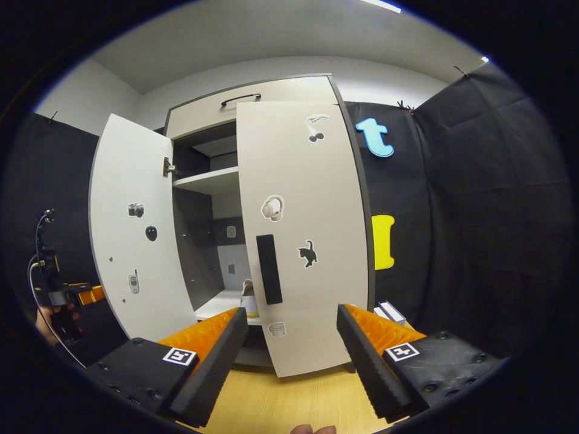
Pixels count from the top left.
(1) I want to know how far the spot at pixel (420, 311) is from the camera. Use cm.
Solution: 90.0 centimeters
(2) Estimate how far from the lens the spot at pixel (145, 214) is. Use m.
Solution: 0.347 meters
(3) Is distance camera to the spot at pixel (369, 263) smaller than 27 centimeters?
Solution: no
